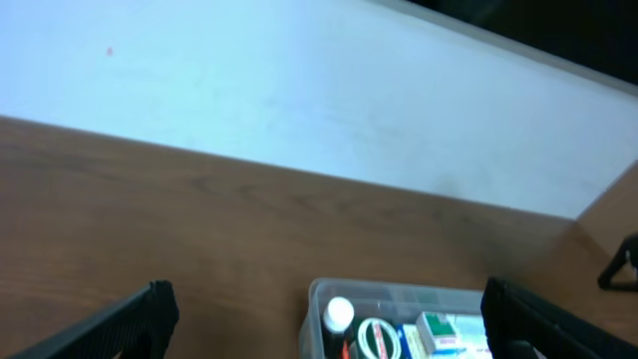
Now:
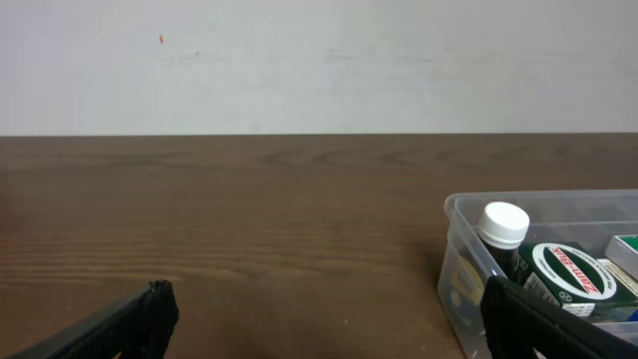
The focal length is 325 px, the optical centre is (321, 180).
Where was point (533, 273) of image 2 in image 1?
[355, 342]
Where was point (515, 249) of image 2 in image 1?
[342, 333]
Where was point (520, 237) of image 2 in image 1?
[345, 327]
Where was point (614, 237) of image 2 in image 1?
[422, 313]
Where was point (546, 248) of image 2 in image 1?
[370, 323]
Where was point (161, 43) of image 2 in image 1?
[108, 54]
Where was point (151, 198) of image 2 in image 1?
[75, 213]
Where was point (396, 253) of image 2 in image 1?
[278, 299]
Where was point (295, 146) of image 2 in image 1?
[223, 171]
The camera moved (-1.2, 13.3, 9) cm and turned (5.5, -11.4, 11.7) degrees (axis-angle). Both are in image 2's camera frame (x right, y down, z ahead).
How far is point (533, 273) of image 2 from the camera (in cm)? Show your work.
Same point in image 1: (355, 342)
Lens distortion: small
With the camera's turn undone = (355, 342) rotated by (-5.5, 11.4, -11.7) degrees = (466, 375)
Parallax in y = 375 - 273 = 102 px
Pixels from centre = 375 - 180 = 195 px
Depth = (focal length * move down - pixels from centre * move ahead) / parallax = (325 * 13.3 - 195 * 9) / 102 = (4322.5 - 1755) / 102 = 2567.5 / 102 = 25.2 cm
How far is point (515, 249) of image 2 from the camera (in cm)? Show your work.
Same point in image 1: (342, 333)
Lens distortion: small
With the camera's turn undone = (342, 333) rotated by (-5.5, 11.4, -11.7) degrees = (449, 366)
Parallax in y = 366 - 249 = 117 px
Pixels from centre = 366 - 180 = 186 px
Depth = (focal length * move down - pixels from centre * move ahead) / parallax = (325 * 13.3 - 186 * 9) / 117 = (4322.5 - 1674) / 117 = 2648.5 / 117 = 22.6 cm
